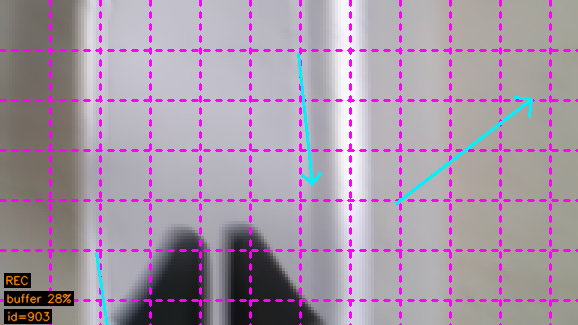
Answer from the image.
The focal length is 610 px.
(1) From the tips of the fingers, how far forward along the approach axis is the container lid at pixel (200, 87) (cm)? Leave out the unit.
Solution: 9.7
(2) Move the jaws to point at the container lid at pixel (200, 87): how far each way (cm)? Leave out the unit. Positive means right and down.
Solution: [-0.2, -0.7]
